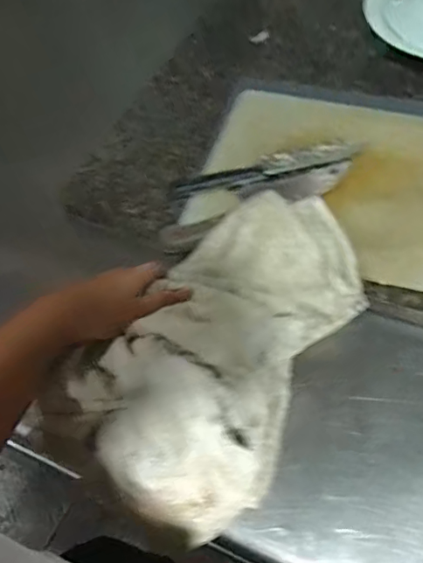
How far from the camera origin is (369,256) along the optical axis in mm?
533

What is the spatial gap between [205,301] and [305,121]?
306 mm

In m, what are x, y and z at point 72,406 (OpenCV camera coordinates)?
(-0.117, 0.108, 0.444)

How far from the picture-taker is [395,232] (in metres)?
0.546

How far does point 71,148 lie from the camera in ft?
3.254

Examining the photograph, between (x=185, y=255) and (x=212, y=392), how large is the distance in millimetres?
214

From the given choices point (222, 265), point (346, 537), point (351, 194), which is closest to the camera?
point (346, 537)

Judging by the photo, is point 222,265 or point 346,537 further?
point 222,265

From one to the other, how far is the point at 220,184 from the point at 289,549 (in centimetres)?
39.3

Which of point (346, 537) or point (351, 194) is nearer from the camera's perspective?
point (346, 537)

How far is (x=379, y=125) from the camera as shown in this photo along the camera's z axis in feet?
2.105

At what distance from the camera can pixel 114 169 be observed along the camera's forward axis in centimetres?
68.7

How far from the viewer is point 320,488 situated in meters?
0.429

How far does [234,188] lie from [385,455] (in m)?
0.335

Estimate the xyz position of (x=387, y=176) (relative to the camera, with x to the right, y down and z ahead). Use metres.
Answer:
(0.200, -0.114, 0.594)

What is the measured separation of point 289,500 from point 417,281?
0.840ft

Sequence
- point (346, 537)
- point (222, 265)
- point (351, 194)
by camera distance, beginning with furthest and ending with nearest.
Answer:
1. point (351, 194)
2. point (222, 265)
3. point (346, 537)

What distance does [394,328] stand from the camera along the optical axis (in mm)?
512

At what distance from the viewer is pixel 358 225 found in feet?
1.813

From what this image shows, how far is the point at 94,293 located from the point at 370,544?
314 mm

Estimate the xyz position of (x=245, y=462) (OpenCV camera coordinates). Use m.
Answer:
(0.026, 0.139, 0.380)

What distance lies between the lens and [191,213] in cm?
61.4
